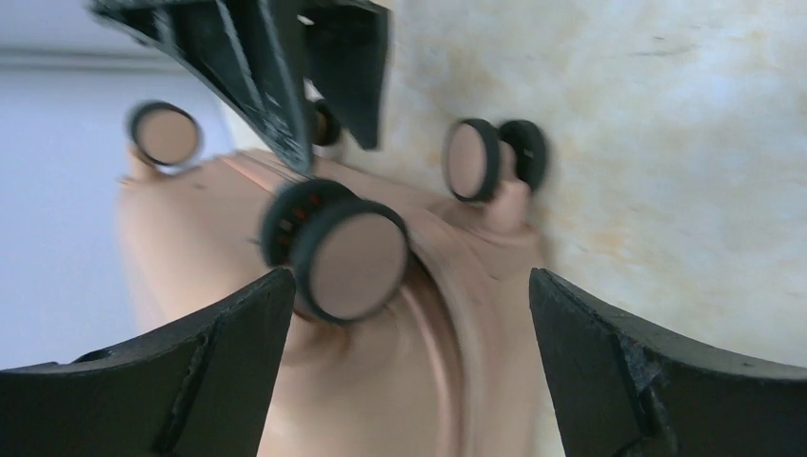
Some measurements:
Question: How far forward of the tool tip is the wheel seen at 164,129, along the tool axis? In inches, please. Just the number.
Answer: 8.7

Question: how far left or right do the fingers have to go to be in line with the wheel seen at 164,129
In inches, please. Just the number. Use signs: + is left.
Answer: 8.7

